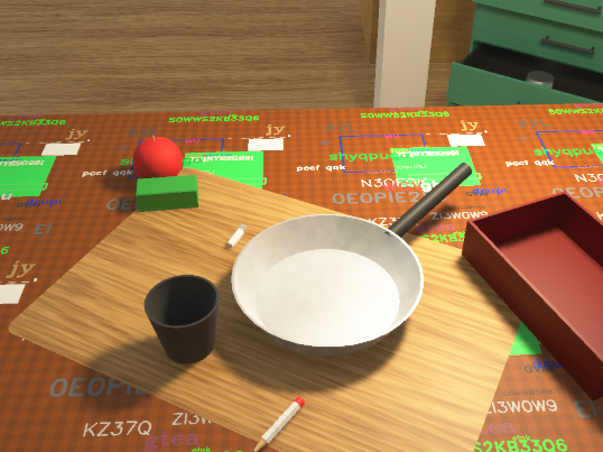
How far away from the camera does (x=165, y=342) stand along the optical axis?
0.810m

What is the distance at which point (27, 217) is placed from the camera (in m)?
1.056

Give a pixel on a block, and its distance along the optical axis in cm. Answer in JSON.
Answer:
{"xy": [167, 193], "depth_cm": 104.3}

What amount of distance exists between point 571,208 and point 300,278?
39.0 cm

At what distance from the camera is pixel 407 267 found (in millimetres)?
914

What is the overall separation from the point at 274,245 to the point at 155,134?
390 mm

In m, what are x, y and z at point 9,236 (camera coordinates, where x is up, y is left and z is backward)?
(-0.015, 0.417, -1.023)

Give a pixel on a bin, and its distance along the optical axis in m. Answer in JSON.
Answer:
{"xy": [580, 289], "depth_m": 0.914}

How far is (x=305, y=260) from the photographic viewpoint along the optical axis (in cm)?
96.6

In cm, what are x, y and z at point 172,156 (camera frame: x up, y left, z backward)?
(10.5, 19.6, -107.8)

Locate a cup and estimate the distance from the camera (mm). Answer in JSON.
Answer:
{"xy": [184, 308], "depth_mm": 863}

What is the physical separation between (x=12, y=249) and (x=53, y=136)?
0.295 metres

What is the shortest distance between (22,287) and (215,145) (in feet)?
1.324

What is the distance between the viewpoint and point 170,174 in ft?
3.561

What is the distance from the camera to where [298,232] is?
38.36 inches

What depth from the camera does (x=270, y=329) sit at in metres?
0.870

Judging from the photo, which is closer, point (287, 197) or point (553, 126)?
point (287, 197)

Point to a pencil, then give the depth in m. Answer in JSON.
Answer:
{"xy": [279, 424], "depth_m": 0.757}

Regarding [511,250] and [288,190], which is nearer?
[511,250]

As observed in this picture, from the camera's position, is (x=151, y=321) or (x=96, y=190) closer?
(x=151, y=321)

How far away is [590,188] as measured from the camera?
108.9cm
